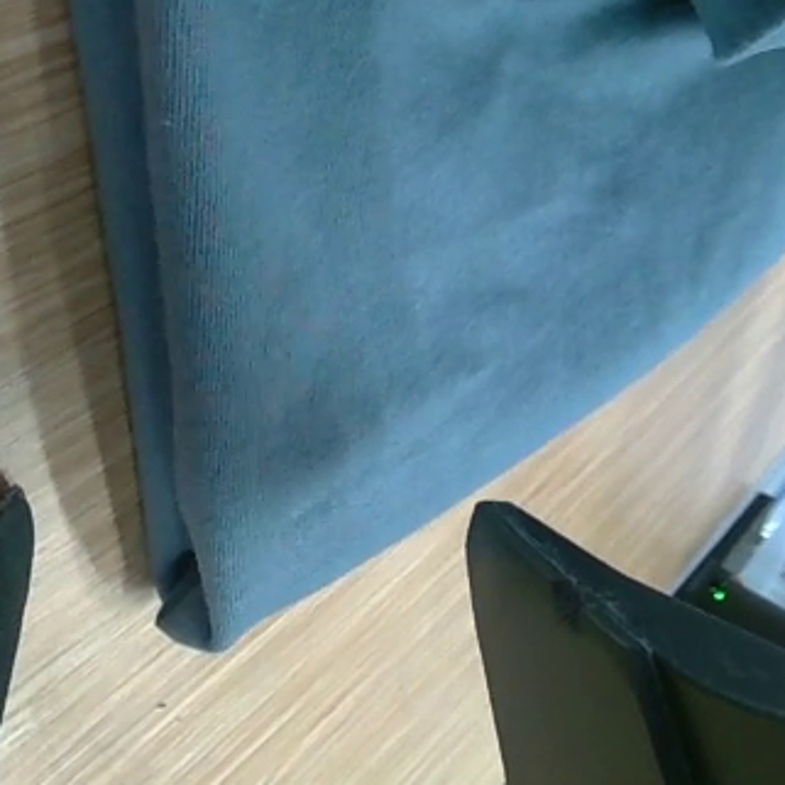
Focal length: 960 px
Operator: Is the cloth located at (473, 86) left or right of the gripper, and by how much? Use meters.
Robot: 0.037 meters right
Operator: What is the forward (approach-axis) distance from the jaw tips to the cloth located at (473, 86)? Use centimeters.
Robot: 6.1 centimeters
